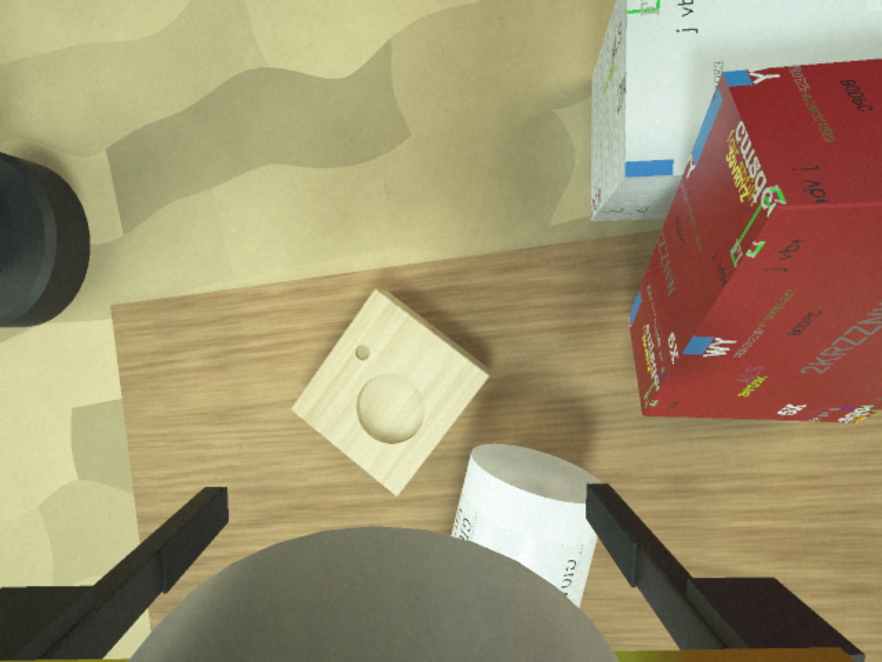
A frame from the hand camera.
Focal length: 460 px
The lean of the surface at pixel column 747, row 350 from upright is 33 degrees.
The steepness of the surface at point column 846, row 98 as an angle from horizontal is 33 degrees.
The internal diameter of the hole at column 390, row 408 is 3 cm.
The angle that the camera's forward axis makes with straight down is 10 degrees.
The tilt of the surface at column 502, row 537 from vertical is 70 degrees.
